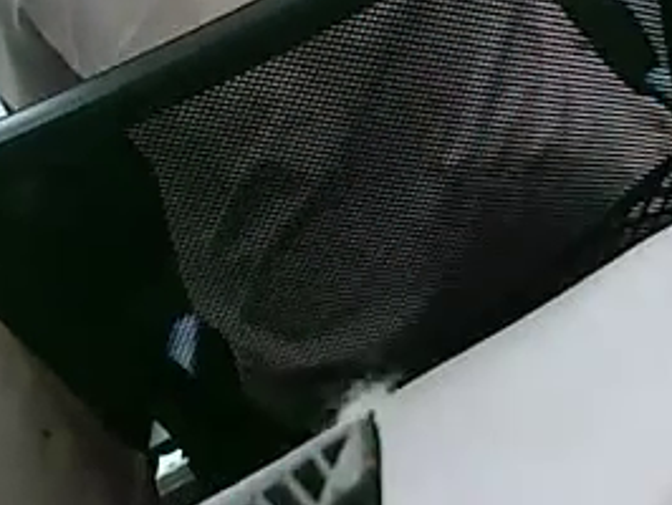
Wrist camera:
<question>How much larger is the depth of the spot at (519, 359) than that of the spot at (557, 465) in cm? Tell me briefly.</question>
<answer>Measured from the camera, the spot at (519, 359) sits behind the spot at (557, 465) by 7.4 centimeters.</answer>
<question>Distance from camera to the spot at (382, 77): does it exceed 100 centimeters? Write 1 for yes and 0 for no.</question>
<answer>0</answer>
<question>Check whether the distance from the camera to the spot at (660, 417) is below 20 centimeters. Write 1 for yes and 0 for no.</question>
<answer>0</answer>
